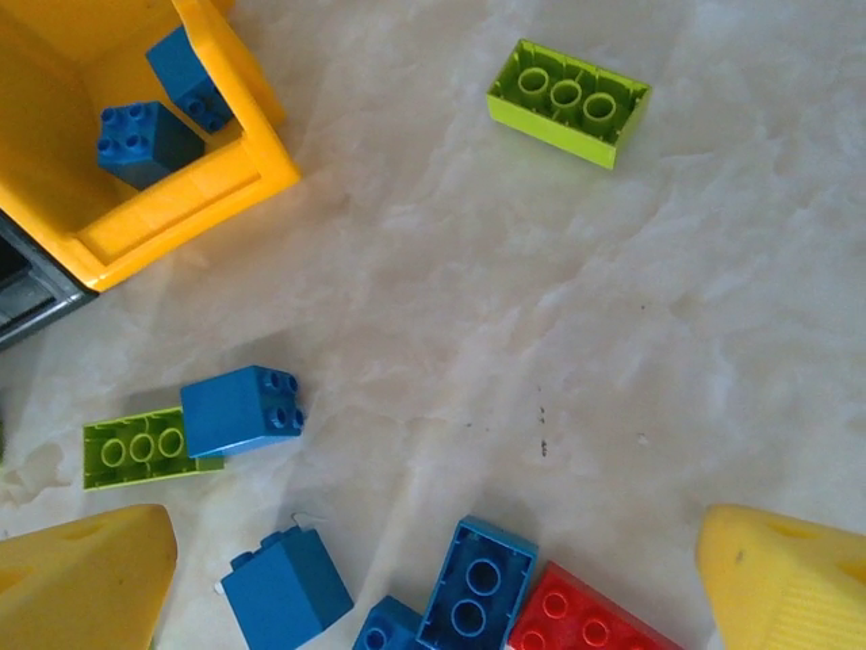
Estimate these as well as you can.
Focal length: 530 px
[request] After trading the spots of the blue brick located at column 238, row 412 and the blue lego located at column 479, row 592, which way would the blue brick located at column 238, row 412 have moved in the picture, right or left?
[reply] right
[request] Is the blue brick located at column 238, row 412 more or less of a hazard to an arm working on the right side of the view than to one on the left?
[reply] less
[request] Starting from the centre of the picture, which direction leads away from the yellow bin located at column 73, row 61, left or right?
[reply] right
